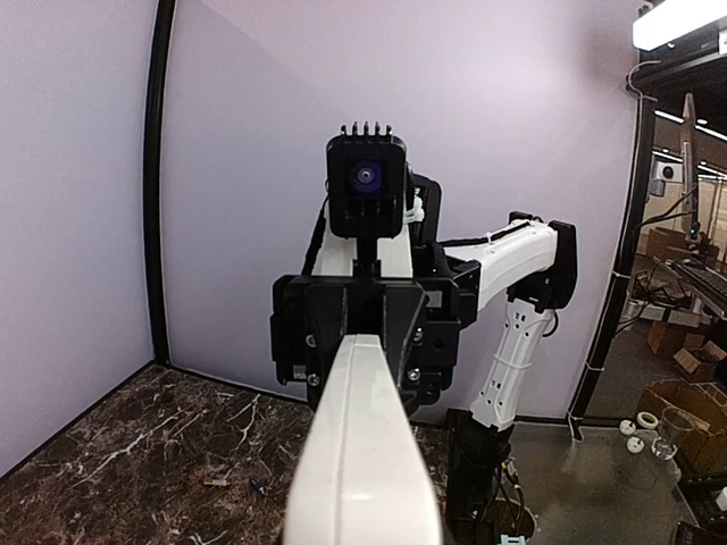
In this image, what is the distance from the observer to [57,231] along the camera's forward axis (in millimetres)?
569

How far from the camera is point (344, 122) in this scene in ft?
2.281

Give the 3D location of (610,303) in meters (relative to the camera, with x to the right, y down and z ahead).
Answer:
(0.504, 0.058, 0.652)

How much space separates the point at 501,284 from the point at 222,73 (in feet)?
2.282

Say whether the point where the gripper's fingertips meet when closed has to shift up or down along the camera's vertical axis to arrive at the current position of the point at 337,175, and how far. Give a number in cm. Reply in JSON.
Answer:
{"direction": "up", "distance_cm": 10.0}

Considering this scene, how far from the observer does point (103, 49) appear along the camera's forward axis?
56.9 centimetres

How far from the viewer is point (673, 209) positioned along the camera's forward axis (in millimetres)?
563

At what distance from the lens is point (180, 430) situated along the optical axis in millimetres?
653

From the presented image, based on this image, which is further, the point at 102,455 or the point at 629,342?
the point at 629,342

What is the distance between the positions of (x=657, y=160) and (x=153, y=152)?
104.8cm

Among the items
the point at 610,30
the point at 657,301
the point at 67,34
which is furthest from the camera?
the point at 657,301

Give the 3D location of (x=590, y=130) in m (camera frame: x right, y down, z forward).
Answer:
(0.436, -0.266, 0.595)

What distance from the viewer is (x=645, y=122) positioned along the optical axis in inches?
21.44

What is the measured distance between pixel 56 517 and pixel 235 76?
0.868m

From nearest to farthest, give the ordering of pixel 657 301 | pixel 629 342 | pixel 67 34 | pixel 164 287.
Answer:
pixel 67 34
pixel 657 301
pixel 629 342
pixel 164 287

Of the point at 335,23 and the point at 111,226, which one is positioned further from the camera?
the point at 111,226

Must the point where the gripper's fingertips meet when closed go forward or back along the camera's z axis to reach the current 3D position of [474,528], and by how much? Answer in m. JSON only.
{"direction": "back", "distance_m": 0.031}

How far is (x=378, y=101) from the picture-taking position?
67.1 cm

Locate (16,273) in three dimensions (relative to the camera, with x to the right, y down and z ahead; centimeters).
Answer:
(-56.9, -0.2, 48.5)

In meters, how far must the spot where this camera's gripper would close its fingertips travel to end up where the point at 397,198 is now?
0.129

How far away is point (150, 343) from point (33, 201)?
1.629 ft

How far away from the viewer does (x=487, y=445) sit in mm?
520

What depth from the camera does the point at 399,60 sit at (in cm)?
64.1

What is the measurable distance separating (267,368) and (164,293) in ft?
1.062

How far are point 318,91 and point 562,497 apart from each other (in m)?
0.871

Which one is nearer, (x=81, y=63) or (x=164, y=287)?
(x=81, y=63)

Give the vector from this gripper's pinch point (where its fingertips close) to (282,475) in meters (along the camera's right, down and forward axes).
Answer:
(-0.123, 0.283, 0.496)
